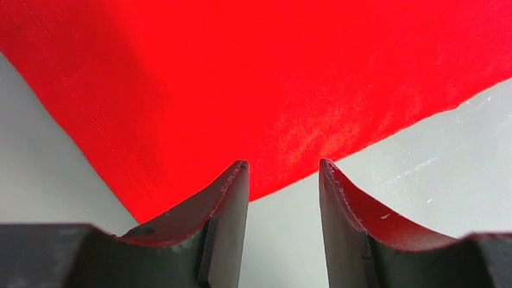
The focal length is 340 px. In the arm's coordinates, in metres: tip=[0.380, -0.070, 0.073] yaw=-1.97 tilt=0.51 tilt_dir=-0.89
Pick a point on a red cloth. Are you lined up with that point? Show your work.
Red cloth: at (188, 46)
Spot straight below the gripper: (259, 120)
Offset right in the image ≈ -0.035 m
Offset up in the image ≈ 0.046 m
Image right, in the arm's axes = (cos(yaw), sin(yaw)) = (cos(-1.97), sin(-1.97)) = (-0.389, -0.921)
Image up, in the arm's axes = (-sin(yaw), cos(yaw)) = (0.921, -0.389)
Move = offset right * image right + offset up * image up = -0.035 * (-0.389, -0.921) + 0.046 * (0.921, -0.389) = (0.056, 0.014) m
New position = tip + move = (0.380, -0.070) + (0.056, 0.014) = (0.436, -0.056) m
Distance to move = sqrt(0.056^2 + 0.014^2) = 0.058 m
Lined up (within 0.02 m)? 0.058 >= 0.02, so no
